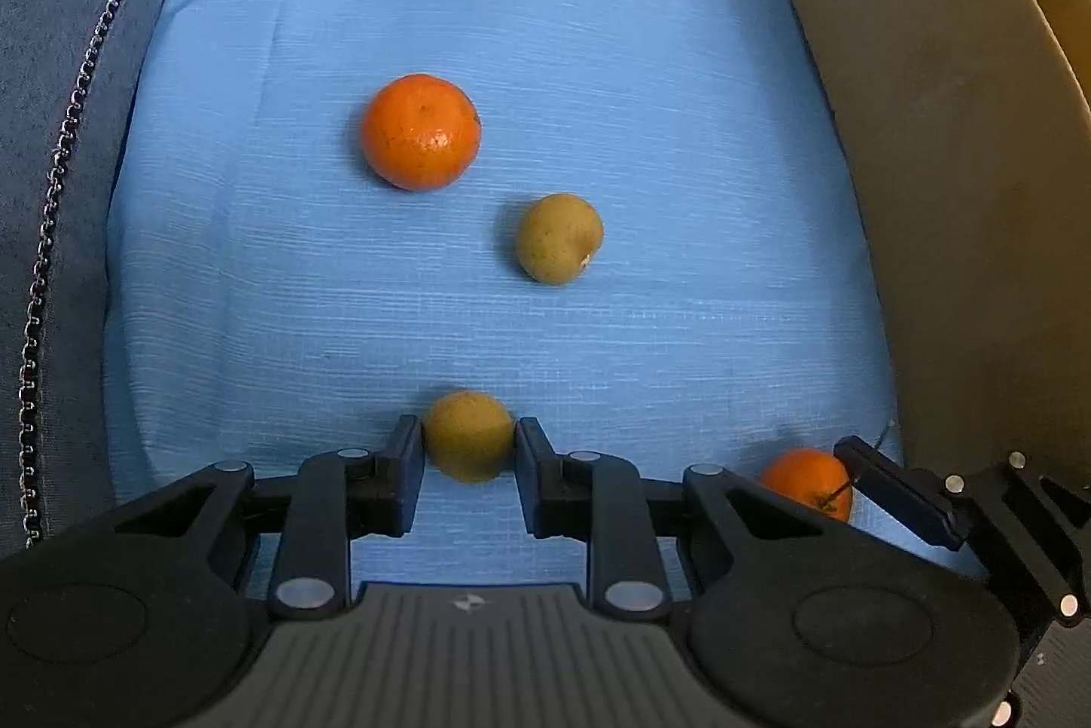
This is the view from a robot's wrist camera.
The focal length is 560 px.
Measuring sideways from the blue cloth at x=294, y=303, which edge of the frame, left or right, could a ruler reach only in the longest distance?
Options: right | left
right
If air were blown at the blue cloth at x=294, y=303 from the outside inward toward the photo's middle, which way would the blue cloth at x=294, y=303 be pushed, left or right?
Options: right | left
right
